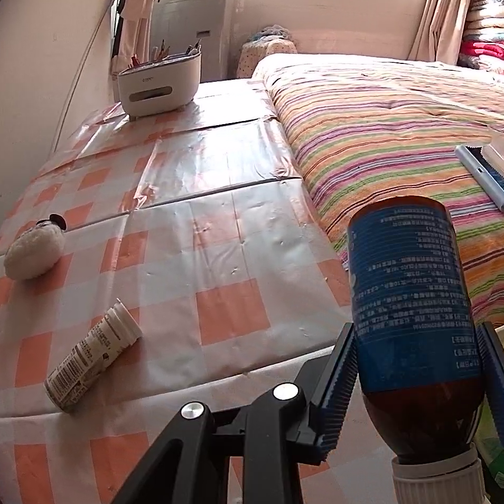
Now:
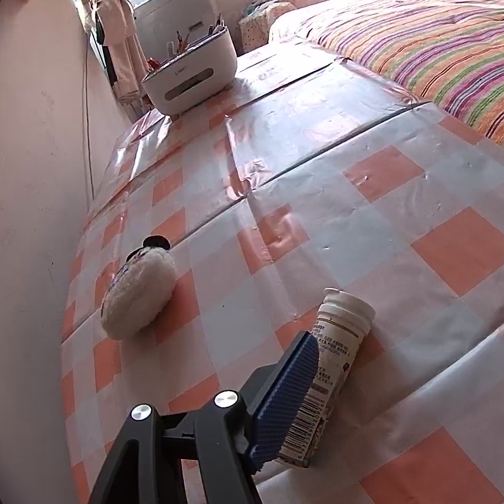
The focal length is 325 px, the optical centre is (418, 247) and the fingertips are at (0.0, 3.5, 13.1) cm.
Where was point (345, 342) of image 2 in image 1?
[110, 339]
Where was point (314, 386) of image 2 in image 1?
[79, 355]
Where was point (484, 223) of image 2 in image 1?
[256, 296]
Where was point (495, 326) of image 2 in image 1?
[213, 378]
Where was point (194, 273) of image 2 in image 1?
[73, 257]
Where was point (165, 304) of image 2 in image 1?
[47, 269]
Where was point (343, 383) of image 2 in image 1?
[103, 368]
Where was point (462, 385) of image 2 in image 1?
[169, 409]
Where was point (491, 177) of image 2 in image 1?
[290, 259]
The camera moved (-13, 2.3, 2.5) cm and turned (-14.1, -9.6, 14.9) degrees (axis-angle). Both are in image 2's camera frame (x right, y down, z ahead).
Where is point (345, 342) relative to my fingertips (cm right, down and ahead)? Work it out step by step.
In image 1: (110, 339)
Lens distortion: too large to triangulate
Depth ≈ 16.5 cm
Right of the camera ≈ -3.9 cm
Down from the camera ≈ 5.1 cm
Offset = (right, down, depth) − fingertips = (-3.9, 5.1, 16.5) − (0.0, 3.5, 13.1) = (-3.9, 1.6, 3.4) cm
Would closing now pinch that exact spot? no
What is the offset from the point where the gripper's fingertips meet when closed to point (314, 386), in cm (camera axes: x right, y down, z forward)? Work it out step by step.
In image 1: (79, 355)
Lens distortion: too large to triangulate
Depth ≈ 14.7 cm
Right of the camera ≈ -5.2 cm
Down from the camera ≈ 7.0 cm
Offset = (right, down, depth) − fingertips = (-5.2, 7.0, 14.7) − (0.0, 3.5, 13.1) = (-5.2, 3.5, 1.6) cm
Would closing now pinch that exact spot? no
